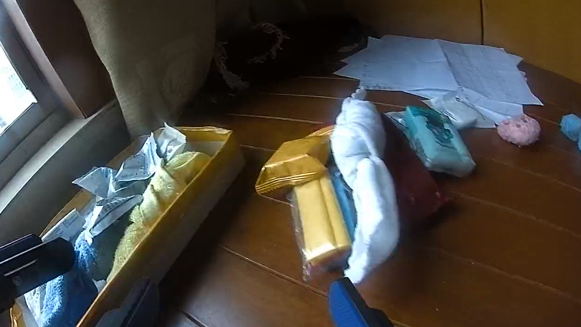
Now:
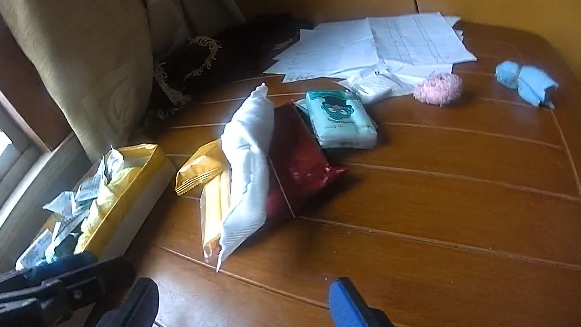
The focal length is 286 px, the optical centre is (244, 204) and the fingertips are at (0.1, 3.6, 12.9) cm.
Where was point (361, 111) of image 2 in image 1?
[458, 137]
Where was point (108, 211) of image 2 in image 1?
[170, 201]
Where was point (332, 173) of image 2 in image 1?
[442, 199]
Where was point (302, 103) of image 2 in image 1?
[395, 116]
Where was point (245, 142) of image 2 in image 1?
[365, 149]
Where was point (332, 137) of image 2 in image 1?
[440, 161]
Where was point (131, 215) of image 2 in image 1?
[196, 210]
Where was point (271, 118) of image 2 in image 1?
[384, 127]
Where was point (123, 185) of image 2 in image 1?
[187, 171]
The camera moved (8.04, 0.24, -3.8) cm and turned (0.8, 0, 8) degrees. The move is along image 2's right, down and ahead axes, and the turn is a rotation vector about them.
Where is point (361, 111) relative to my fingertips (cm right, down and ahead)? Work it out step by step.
In image 1: (458, 137)
Lens distortion: too large to triangulate
Estimated depth ≈ 24.7 cm
Right of the camera ≈ 11.2 cm
Down from the camera ≈ -9.0 cm
From the fingertips = (right, down, depth) - fingertips = (11.2, -9.0, 24.7) - (0.1, 3.6, 12.9) = (11.1, -12.6, 11.8) cm
Between the fingers? no
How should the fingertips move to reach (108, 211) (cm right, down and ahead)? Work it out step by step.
In image 1: (170, 201)
Lens distortion: too large to triangulate
Estimated depth ≈ 28.2 cm
Right of the camera ≈ -14.7 cm
Down from the camera ≈ 0.7 cm
From the fingertips = (right, down, depth) - fingertips = (-14.7, 0.7, 28.2) - (0.1, 3.6, 12.9) = (-14.8, -2.9, 15.3) cm
Between the fingers? no
